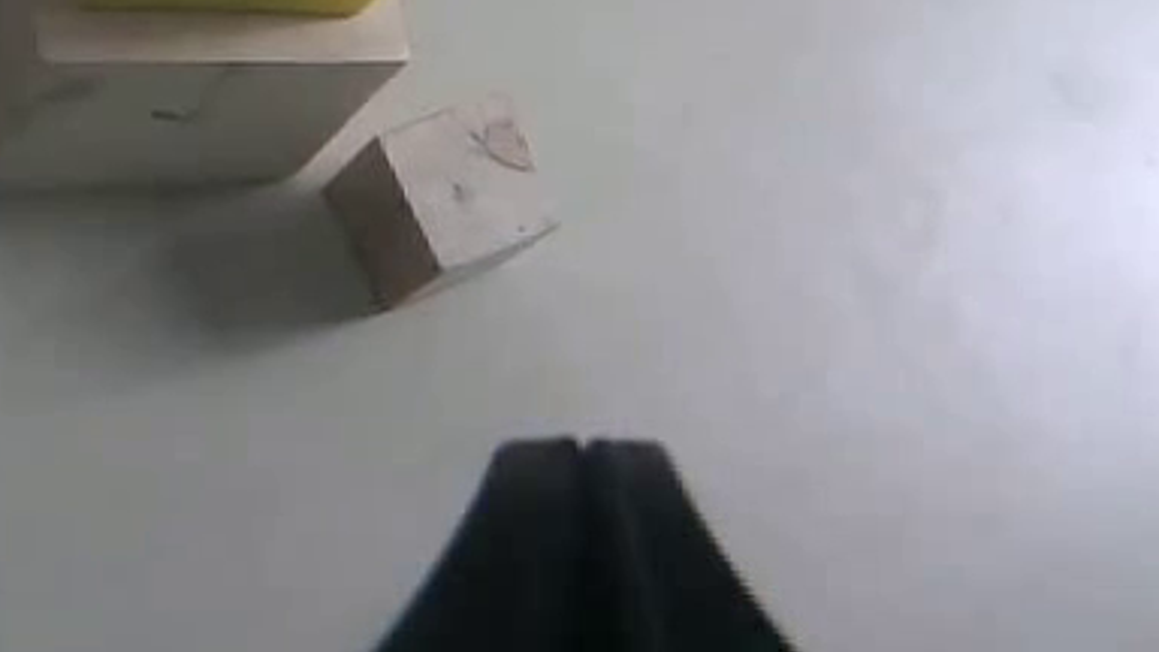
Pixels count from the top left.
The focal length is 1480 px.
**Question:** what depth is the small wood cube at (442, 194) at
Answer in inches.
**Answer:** Around 14.8 inches

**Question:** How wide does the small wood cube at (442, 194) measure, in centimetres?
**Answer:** Around 5.3 centimetres

